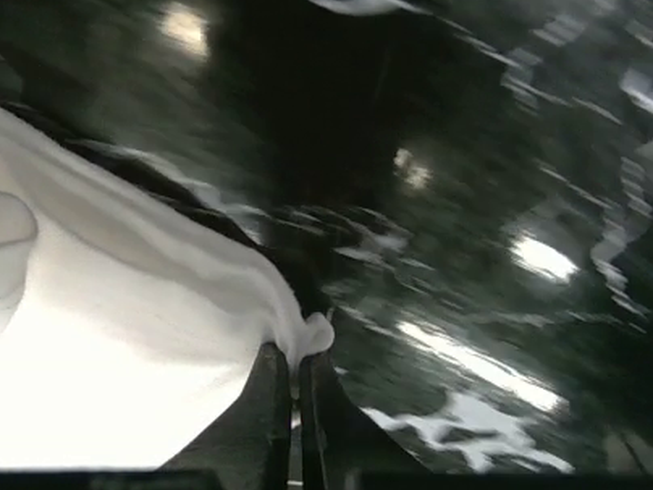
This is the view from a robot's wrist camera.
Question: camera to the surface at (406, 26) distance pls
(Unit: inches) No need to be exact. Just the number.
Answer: 4

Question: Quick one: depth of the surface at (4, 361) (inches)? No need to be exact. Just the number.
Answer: 5

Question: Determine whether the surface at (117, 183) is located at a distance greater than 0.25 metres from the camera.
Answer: No.

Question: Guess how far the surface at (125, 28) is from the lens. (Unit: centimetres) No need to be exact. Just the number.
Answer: 10

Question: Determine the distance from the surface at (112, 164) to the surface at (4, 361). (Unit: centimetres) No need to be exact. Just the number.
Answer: 5

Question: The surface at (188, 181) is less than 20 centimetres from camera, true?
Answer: Yes.

